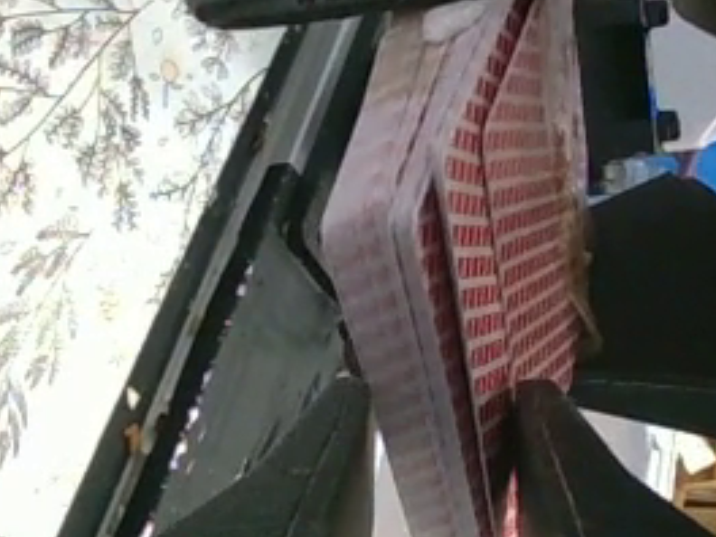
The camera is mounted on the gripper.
### In the actual world, pixel (494,381) is how far from pixel (402,267)? Round it. Tell me briefly.
Roughly 1 inch.

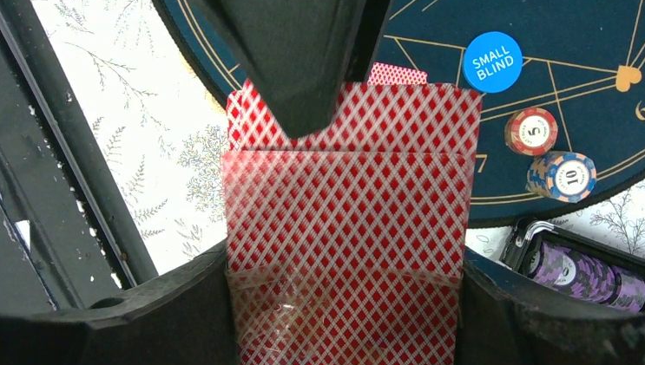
### In the actual world, pixel (9,37) is how far from pixel (530,250)? Round it. Tell me briefly.
Roughly 19 inches.

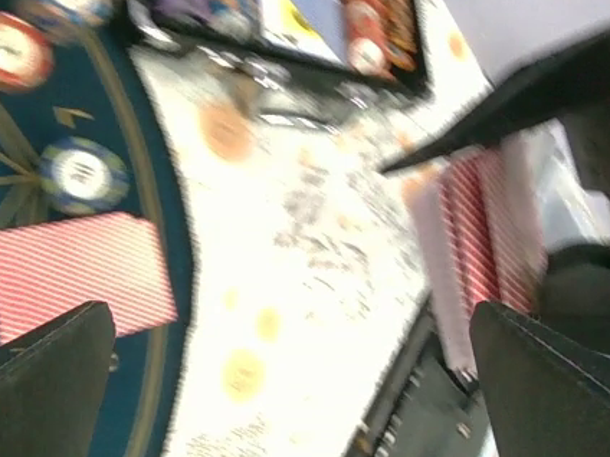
### In the actual world, pixel (297,252) is how far from pixel (436,194)? Round it. Tell me briefly.
Roughly 11 inches.

